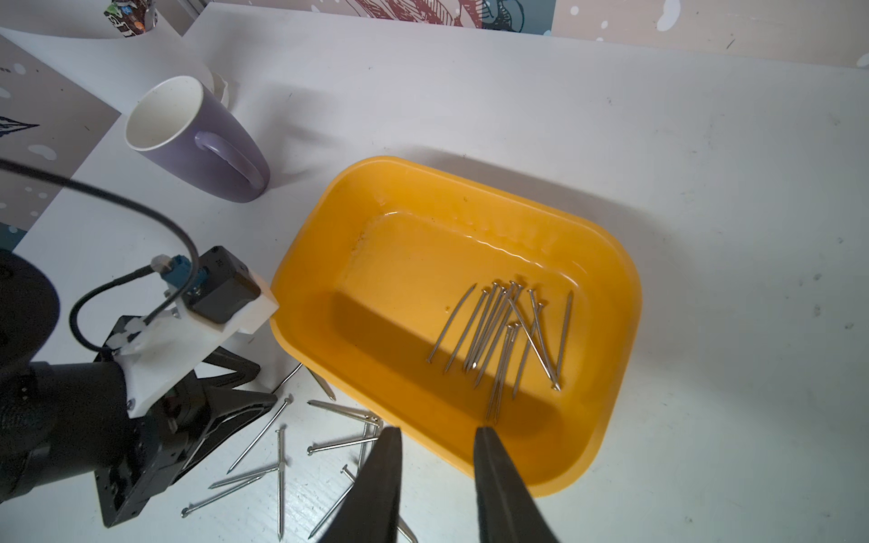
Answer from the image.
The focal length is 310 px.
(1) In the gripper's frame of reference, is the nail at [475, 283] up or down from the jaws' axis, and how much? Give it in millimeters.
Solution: 43 millimeters down
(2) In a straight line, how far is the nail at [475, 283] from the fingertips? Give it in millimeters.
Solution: 180 millimeters
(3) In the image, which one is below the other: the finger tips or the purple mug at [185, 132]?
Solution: the finger tips
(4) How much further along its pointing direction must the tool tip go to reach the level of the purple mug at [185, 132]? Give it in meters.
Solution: 0.216 meters
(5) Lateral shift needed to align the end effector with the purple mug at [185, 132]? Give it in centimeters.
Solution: 21.6 centimeters left
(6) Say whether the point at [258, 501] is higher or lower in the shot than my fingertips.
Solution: lower
